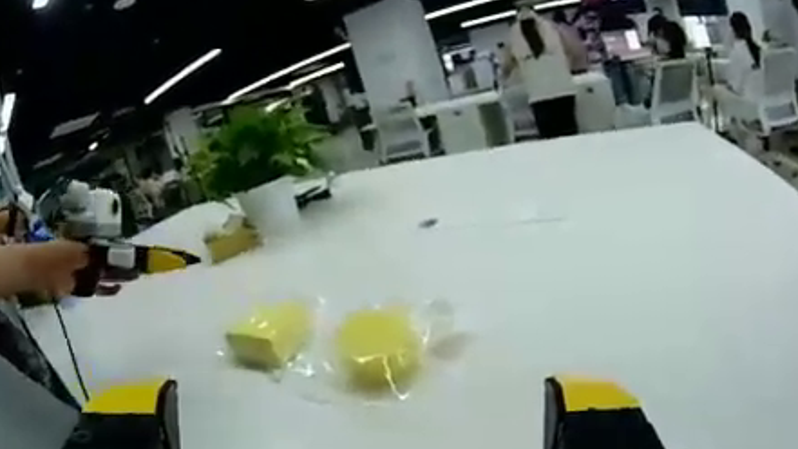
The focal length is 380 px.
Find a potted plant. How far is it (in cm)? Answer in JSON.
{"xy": [257, 160], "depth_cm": 88.3}
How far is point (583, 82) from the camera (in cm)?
241.9
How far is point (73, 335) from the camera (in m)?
0.66
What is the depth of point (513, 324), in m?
0.35
